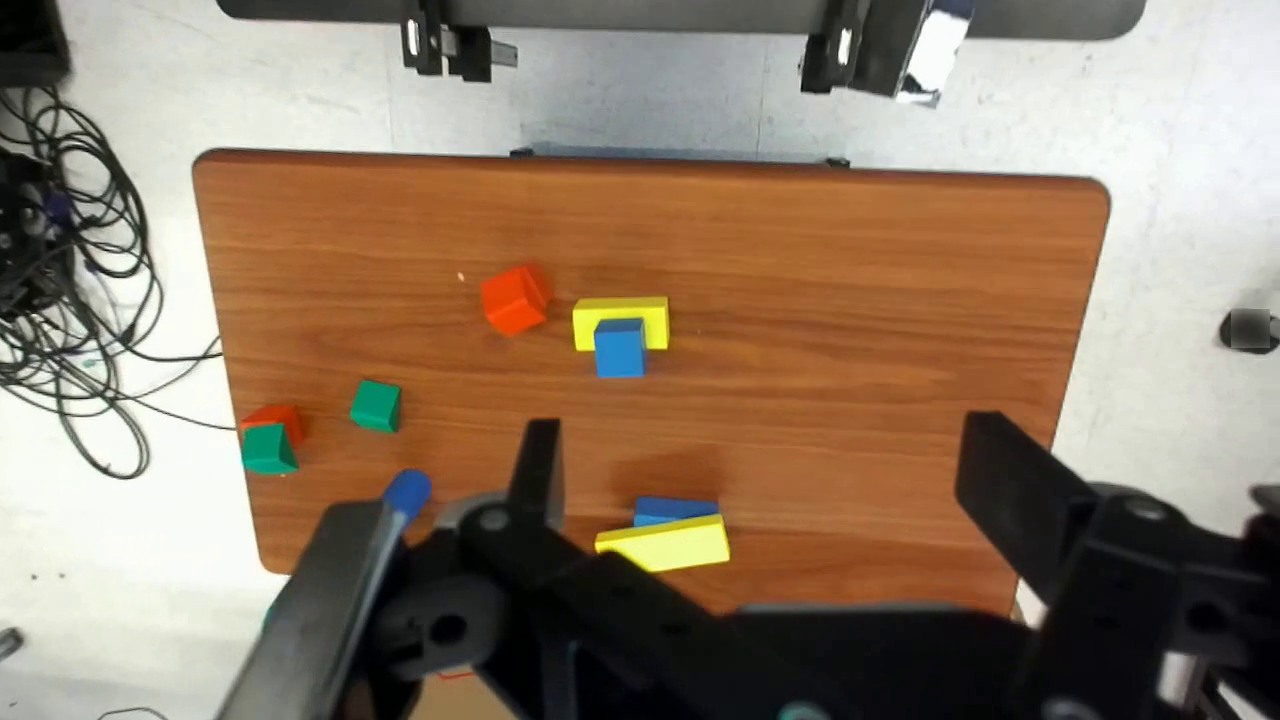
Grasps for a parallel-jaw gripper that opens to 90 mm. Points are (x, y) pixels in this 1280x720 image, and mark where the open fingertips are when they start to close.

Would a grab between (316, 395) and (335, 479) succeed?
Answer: No

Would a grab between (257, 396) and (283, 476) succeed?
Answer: Yes

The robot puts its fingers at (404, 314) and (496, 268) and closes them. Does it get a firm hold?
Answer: No

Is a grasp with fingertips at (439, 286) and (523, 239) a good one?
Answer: No

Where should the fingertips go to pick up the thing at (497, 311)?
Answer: [[505, 251], [535, 338]]

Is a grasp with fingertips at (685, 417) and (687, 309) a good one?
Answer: No

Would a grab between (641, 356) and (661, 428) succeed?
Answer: No

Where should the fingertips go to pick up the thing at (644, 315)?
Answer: [[615, 276], [625, 387]]

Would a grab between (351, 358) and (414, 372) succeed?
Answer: No

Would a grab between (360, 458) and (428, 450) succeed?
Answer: No

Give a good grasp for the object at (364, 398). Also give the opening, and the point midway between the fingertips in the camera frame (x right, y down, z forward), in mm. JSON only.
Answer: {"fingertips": [[347, 395], [409, 412]], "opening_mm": 47, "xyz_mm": [-192, 30, 538]}

